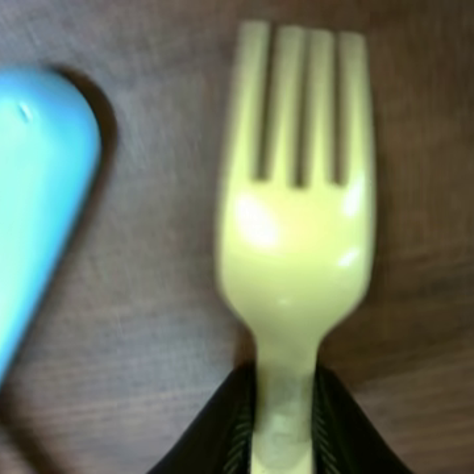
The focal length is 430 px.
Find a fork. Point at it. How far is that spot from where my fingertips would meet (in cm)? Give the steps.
Where the fingertips would meet: at (282, 389), depth ≈ 9.5 cm
Fork: at (295, 223), depth ≈ 7.6 cm
Ahead = object depth − fingertip depth = 7.6 − 9.5 = -1.9 cm
Right of the fingertips ≈ 0.2 cm
Down from the fingertips ≈ -3.6 cm
Straight-line distance = √(ahead² + right² + down²) = √((-1.9)² + 0.2² + (-3.6)²) = 4.1 cm
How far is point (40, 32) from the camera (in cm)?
7.0
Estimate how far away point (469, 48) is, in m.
0.070
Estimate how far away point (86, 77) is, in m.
0.073
